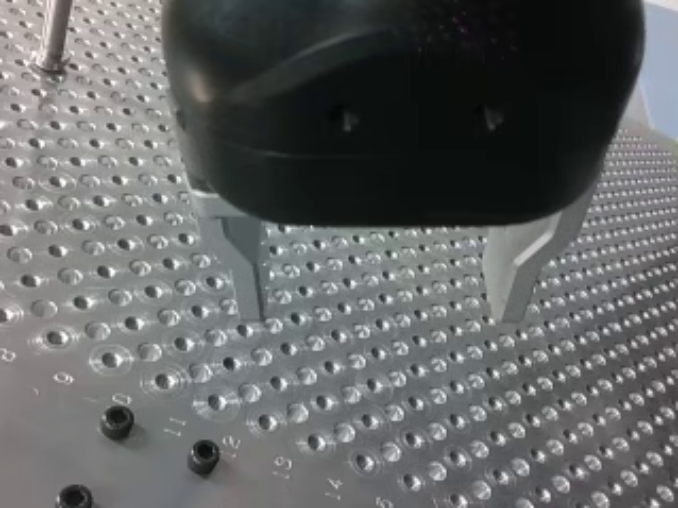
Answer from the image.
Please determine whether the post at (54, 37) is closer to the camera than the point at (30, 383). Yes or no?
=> no
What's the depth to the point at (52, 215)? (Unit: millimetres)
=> 270 millimetres
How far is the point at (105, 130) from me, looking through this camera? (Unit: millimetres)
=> 331 millimetres
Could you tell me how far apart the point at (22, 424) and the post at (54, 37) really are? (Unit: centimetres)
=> 22.4 centimetres
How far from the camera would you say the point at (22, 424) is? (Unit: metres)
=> 0.198 metres
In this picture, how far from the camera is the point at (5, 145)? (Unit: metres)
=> 0.293 metres
